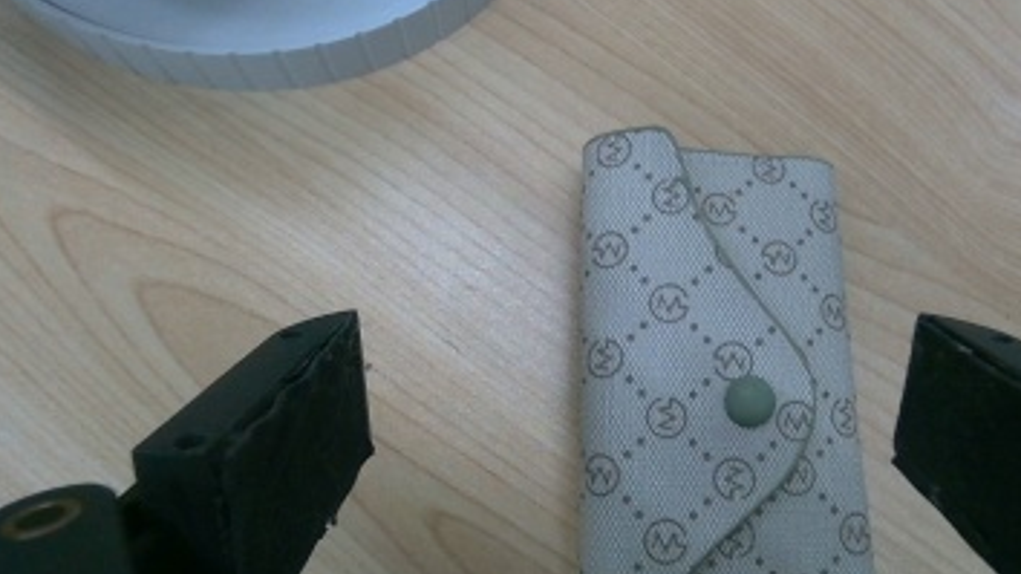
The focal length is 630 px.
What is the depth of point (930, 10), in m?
0.190
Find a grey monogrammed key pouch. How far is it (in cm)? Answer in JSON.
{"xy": [722, 491], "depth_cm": 12.5}
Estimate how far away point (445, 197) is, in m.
0.161
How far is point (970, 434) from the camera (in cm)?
7.9
